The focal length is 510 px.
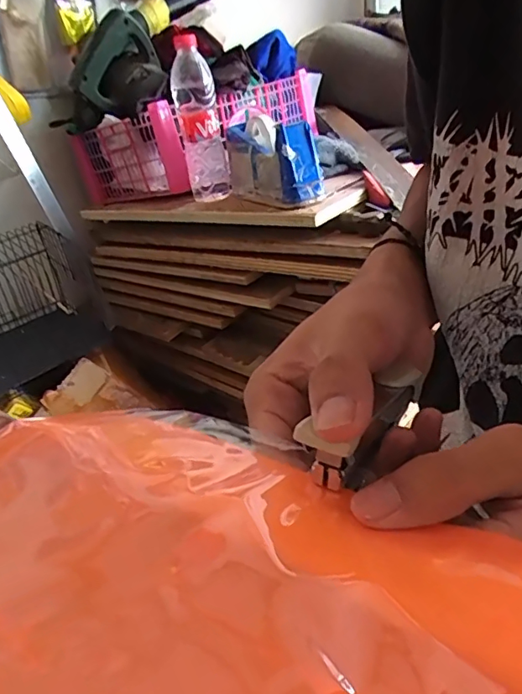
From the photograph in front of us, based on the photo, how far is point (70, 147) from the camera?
89.9 cm

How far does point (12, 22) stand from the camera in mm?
775

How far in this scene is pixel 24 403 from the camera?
769 mm

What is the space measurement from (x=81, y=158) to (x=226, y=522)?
919mm

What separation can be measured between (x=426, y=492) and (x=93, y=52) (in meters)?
0.858

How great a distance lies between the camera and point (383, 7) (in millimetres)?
1536

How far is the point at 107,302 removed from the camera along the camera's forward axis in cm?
103.3

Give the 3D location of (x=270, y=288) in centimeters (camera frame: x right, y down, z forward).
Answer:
(1.5, -9.0, 79.1)

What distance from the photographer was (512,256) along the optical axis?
0.236 metres

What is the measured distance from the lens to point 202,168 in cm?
80.6

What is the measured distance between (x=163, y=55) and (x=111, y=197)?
0.260 metres

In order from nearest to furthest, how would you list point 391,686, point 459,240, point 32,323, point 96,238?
point 391,686 → point 459,240 → point 32,323 → point 96,238

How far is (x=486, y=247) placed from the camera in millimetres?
242

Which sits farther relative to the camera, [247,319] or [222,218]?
[247,319]

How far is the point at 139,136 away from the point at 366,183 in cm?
37.2

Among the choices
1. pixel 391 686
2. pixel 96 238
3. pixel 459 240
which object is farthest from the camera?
pixel 96 238

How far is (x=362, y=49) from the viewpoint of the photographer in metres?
1.074

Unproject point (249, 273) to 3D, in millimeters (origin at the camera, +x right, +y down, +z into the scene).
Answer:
(-17, -112, 785)

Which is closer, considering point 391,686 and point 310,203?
point 391,686

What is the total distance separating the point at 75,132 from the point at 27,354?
397 mm

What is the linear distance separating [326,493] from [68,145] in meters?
0.895

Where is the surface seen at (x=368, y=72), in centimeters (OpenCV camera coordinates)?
(22.1, -56.8, 106.6)

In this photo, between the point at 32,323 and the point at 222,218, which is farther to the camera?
the point at 32,323
